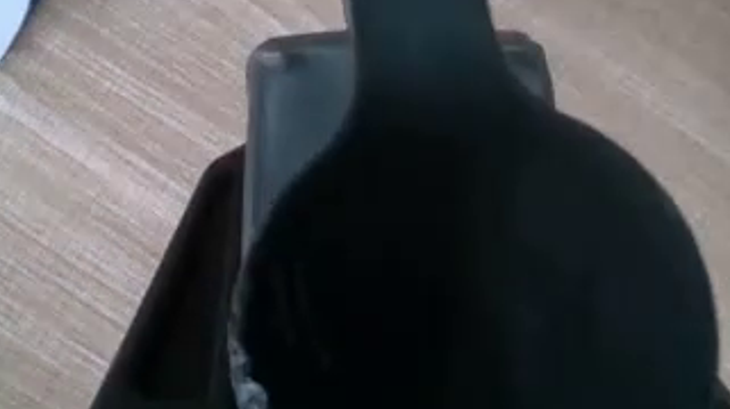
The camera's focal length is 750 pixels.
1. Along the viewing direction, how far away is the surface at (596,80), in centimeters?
28.7 centimeters
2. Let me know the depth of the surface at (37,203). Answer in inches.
10.0 inches
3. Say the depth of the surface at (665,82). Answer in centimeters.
29.1 centimeters
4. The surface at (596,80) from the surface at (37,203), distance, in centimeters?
21.0 centimeters
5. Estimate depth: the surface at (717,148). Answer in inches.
11.6 inches
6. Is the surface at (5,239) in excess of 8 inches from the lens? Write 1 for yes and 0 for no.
1
